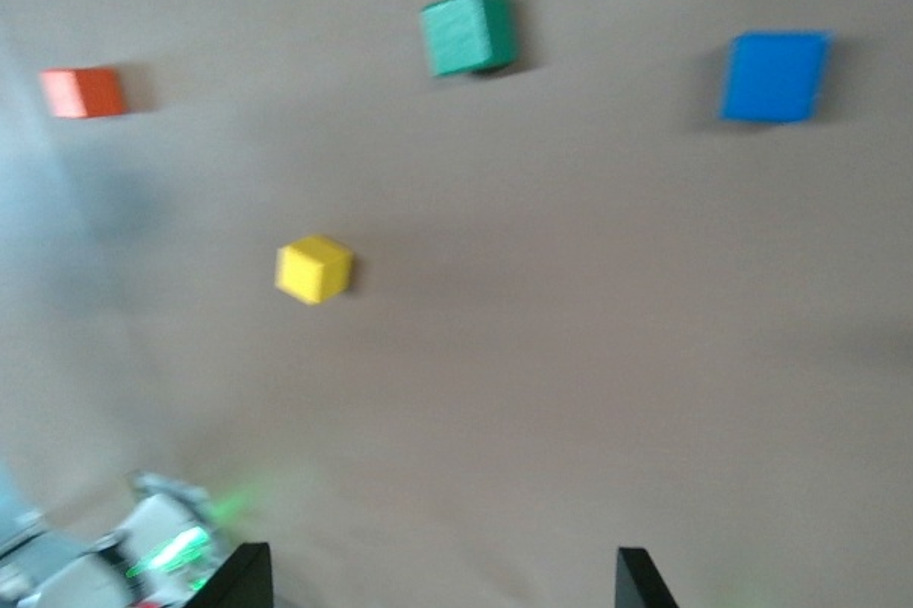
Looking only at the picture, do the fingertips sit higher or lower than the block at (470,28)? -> lower
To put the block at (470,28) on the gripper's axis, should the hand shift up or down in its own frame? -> up
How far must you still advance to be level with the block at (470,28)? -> 282 millimeters
